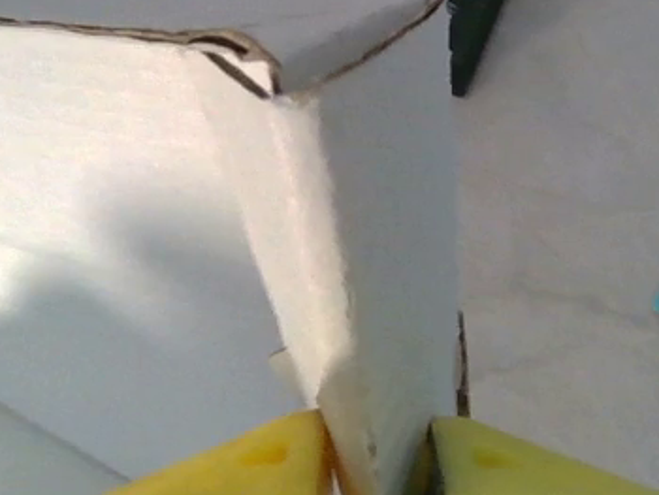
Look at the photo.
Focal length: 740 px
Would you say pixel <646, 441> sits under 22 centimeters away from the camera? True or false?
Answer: False
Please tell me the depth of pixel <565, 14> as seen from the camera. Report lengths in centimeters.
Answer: 31.7
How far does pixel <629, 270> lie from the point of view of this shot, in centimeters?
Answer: 29.4
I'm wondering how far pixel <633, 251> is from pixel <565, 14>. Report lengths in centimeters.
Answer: 10.9
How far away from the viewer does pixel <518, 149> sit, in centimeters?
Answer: 31.2
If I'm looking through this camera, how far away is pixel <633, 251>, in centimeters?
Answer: 29.5
